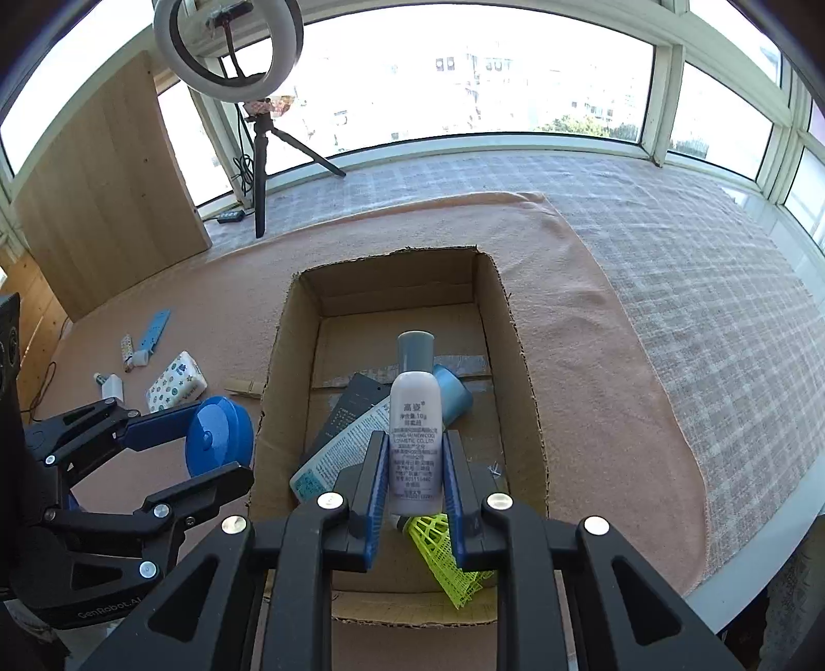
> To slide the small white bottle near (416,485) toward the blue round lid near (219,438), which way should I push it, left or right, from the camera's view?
Left.
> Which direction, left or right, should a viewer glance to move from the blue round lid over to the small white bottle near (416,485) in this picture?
Right.
